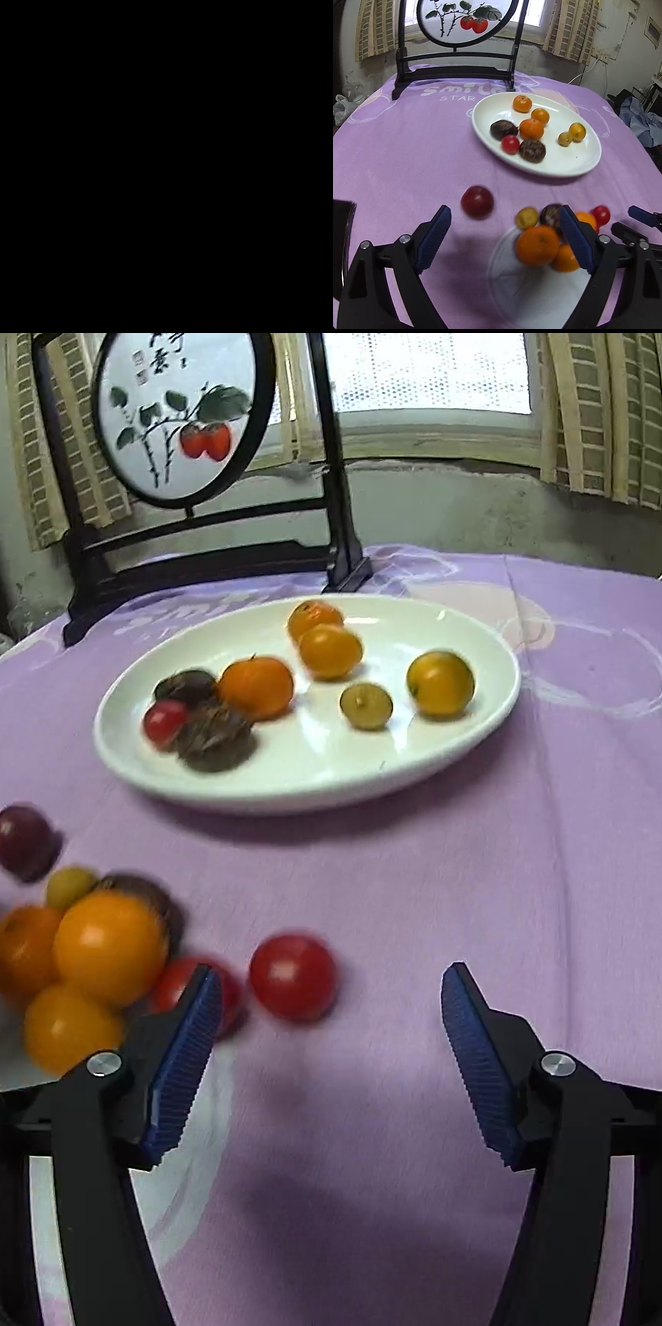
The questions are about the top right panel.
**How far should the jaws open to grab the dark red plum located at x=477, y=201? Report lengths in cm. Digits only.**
3.6

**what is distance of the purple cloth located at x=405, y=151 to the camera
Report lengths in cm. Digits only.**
21.8

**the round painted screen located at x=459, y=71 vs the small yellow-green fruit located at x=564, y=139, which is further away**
round painted screen

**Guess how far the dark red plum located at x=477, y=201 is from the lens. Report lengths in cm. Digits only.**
15.8

